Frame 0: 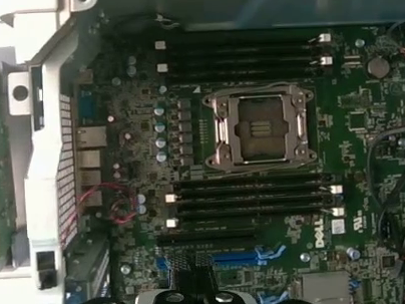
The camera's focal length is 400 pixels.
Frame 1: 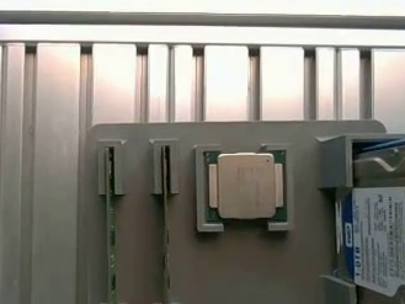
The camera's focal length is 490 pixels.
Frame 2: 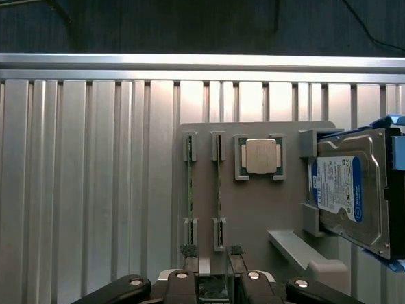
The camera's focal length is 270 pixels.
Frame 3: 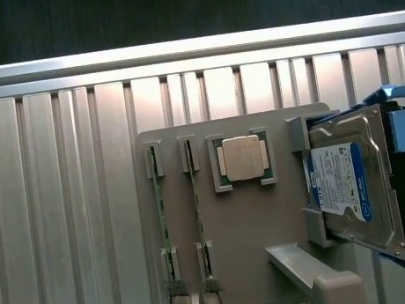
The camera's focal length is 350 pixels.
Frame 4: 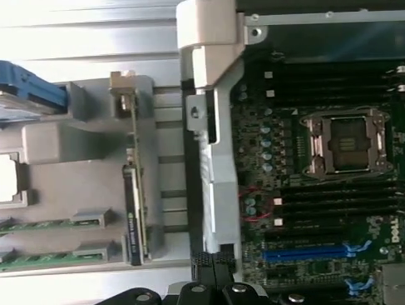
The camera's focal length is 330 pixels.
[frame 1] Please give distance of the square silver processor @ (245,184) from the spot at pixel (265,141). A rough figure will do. Around 4 centimeters, point to point.
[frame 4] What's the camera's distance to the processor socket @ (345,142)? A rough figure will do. Approximately 36 centimeters.
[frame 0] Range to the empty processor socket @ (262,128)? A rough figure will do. Around 36 centimeters.
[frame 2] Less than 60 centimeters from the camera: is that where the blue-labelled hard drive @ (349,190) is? Yes.
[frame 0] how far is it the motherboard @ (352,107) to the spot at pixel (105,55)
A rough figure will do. About 23 centimeters.
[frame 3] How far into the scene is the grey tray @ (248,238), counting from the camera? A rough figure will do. That's 36 centimeters.
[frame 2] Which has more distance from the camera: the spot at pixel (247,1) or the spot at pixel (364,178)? The spot at pixel (247,1) lies farther out.
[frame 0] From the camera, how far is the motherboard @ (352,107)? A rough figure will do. Roughly 37 centimeters from the viewpoint.
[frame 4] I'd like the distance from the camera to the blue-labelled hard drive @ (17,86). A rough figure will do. Depth: 23 centimeters.
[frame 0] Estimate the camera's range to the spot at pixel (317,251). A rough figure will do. 38 centimeters or so.
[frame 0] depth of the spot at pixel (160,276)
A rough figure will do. Around 36 centimeters.
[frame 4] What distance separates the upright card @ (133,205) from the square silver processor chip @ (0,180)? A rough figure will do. Approximately 17 centimeters.
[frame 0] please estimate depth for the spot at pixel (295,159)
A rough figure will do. That's 37 centimeters.
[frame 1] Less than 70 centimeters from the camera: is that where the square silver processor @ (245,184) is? Yes.
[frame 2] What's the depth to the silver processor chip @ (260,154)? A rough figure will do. 34 centimeters.
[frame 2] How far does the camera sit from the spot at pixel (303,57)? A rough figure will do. The depth is 37 centimeters.
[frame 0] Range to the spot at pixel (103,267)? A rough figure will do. Approximately 32 centimeters.
